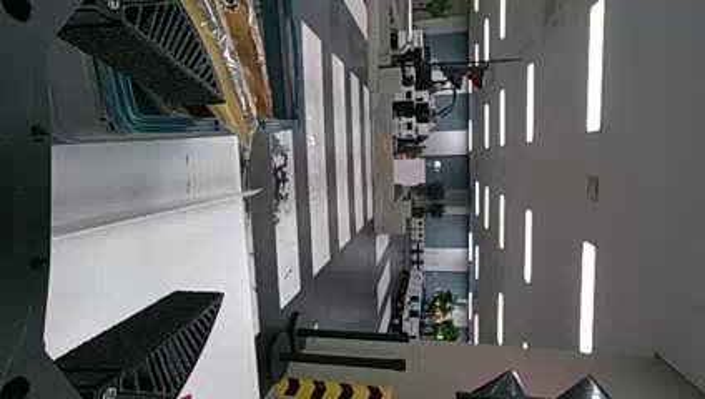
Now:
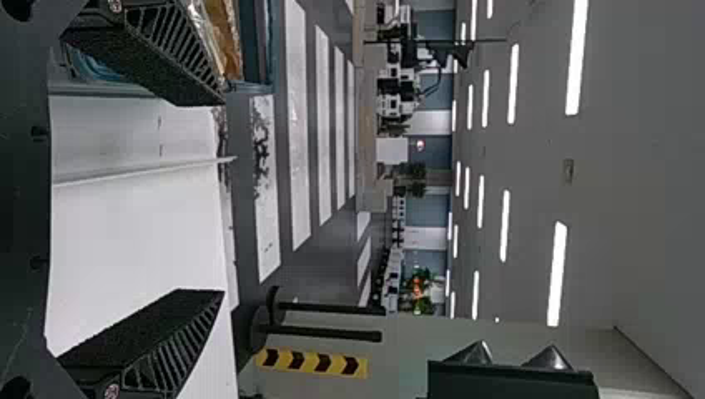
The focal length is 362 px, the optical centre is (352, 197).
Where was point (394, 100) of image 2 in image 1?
[410, 122]
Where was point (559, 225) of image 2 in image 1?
[587, 245]
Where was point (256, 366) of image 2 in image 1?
[278, 396]
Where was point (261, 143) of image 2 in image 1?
[281, 169]
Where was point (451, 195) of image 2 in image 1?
[471, 215]
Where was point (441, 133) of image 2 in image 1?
[458, 153]
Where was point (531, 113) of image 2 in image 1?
[550, 131]
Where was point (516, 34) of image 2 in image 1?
[530, 53]
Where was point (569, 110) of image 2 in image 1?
[591, 126]
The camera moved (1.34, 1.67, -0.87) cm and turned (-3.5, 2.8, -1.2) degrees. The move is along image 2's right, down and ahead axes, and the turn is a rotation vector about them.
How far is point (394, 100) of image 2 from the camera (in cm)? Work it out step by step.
In image 1: (410, 122)
Lens distortion: small
Corrected for the turn = (410, 122) rotated by (3.5, -2.8, 1.2) degrees = (394, 100)
Disparity in x = 394 - 394 = 0 px, too small to triangulate
Depth ~ 886.2 cm
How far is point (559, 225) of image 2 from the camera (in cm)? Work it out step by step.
In image 1: (587, 245)
Lens distortion: small
Corrected for the turn = (587, 245) rotated by (3.5, -2.8, 1.2) degrees = (560, 226)
Disparity in x = 560 - 559 = 1 px, too small to triangulate
Depth ~ 390.5 cm
